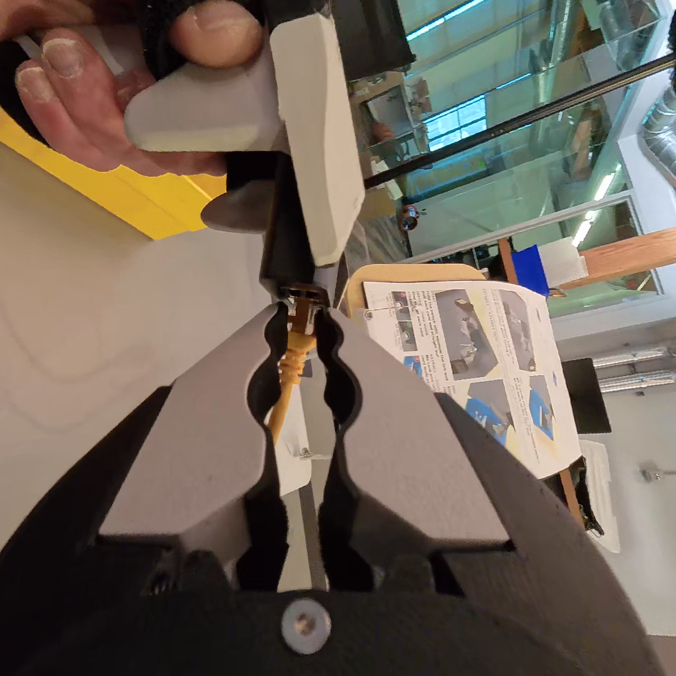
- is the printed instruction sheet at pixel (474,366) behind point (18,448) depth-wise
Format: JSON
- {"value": true}
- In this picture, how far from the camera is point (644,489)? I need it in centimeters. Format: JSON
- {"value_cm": 399}
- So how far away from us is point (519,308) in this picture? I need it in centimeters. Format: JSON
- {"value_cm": 66}
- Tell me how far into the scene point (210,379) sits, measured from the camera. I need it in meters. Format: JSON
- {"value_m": 0.09}
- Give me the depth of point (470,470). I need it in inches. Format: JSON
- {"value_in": 3}
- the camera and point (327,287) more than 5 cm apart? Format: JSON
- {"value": true}
